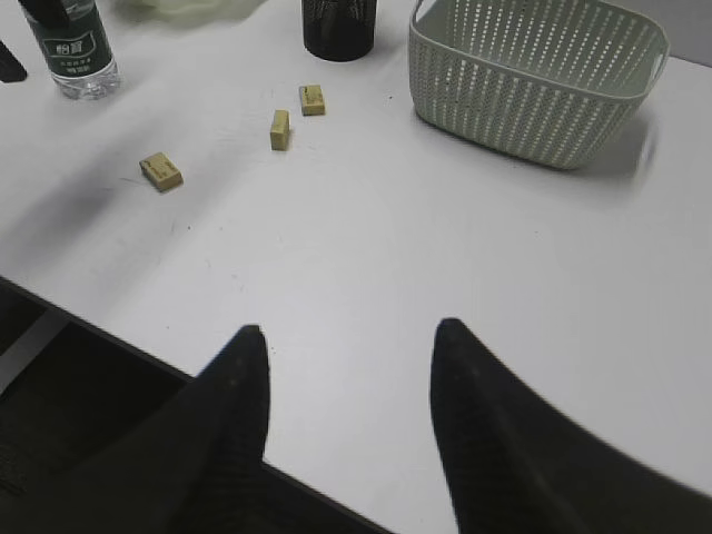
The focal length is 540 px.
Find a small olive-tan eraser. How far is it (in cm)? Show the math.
Position in the image: (280, 125)
Edge pixels: (279, 110), (279, 149)
Apparent span = 149 − 110 = 39 px
Actual span ≈ 3.5 cm
Depth = focal length × actual span / apparent span = 540 × 3.5 / 39 = 48.5 cm
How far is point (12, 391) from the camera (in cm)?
110.2
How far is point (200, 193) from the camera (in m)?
0.45
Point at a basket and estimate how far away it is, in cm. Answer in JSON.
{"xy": [535, 80], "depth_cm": 42.1}
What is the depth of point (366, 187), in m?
0.47
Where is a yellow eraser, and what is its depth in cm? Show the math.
Position in the image: (161, 172)
Edge pixels: (148, 156), (174, 187)
Apparent span = √((174 − 148)² + (187 − 156)²) = 40 px
Actual span ≈ 3.5 cm
Depth = focal length × actual span / apparent span = 540 × 3.5 / 40 = 47.2 cm
